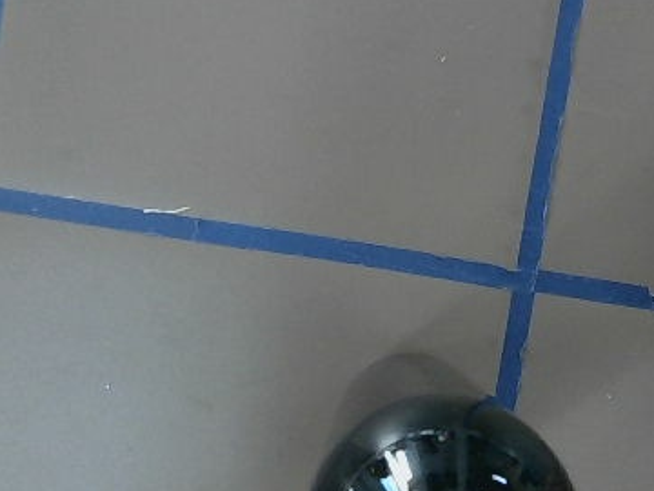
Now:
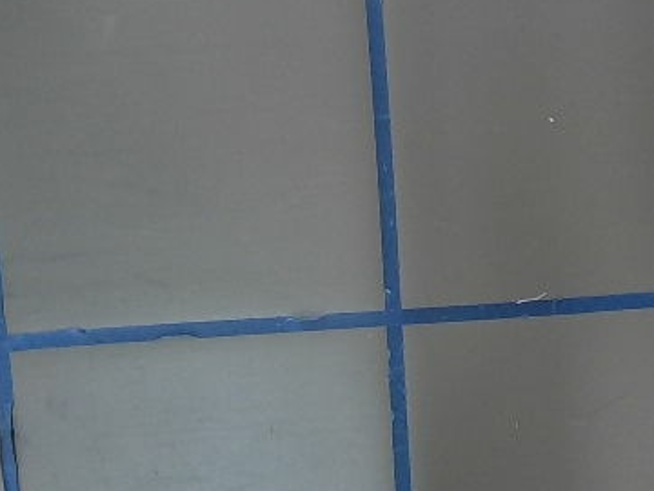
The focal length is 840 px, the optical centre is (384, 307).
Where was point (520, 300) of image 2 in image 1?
[150, 209]
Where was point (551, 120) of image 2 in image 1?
out of view
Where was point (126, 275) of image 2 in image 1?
out of view
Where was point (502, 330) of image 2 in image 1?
[115, 245]
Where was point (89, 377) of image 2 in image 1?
out of view
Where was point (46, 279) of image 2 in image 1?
out of view
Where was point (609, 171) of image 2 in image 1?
[314, 55]
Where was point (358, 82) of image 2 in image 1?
out of view
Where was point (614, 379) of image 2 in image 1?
[262, 350]
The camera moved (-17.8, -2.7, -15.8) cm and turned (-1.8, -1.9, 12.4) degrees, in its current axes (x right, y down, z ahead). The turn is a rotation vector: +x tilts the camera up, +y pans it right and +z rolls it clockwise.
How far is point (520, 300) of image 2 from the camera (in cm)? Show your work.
Same point in image 1: (150, 209)
Lens distortion: small
Without the rotation = (150, 209) rotated by (1.8, 1.9, -12.4) degrees = (161, 233)
Shift in x = 161 − 520 = -359 px
Pixels from centre = 161 − 384 = -223 px
Depth = (focal length × move right − pixels from centre × move ahead) / shift = (840 × (-17.8) − (-223) × (-15.8)) / (-359) = (-14952 − 3523.4) / (-359) = -18475.4 / (-359) = 51.5 cm
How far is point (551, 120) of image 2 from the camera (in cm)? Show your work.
Same point in image 1: out of view, so can't triangulate
Depth by eye ≈ 51.0 cm
